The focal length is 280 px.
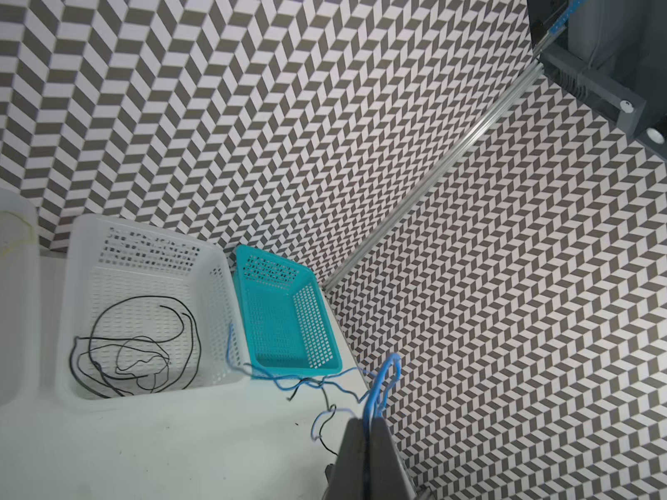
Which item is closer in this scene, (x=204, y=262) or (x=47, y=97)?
(x=47, y=97)

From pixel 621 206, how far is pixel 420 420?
29.38 inches

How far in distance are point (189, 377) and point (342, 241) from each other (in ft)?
1.884

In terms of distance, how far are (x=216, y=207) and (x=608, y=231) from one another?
904mm

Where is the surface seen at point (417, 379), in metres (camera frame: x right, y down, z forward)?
(0.270, 0.389, 0.849)

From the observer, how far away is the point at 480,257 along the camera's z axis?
777mm

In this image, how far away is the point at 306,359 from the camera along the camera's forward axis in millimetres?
808

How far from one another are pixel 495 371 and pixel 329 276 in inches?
24.31

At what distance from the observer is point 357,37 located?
0.558 m

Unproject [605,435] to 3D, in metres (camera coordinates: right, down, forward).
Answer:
(0.600, 0.382, 0.537)

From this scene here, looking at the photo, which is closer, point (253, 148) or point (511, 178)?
point (253, 148)

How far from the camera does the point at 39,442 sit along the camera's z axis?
1.361ft

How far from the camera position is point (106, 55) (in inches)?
18.13

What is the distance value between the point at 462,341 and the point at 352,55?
2.369ft

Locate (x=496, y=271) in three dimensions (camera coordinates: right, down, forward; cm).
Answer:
(45.7, 5.7, 74.4)

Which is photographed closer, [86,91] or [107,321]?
[86,91]

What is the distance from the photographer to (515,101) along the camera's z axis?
30.80 inches

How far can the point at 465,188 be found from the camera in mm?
841

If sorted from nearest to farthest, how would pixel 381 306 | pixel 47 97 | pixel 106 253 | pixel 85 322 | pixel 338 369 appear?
1. pixel 47 97
2. pixel 85 322
3. pixel 106 253
4. pixel 338 369
5. pixel 381 306

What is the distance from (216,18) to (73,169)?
1.113 feet

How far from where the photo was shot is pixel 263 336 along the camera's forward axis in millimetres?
770

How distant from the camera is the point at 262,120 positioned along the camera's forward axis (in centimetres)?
59.8

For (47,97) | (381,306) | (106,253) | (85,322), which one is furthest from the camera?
(381,306)
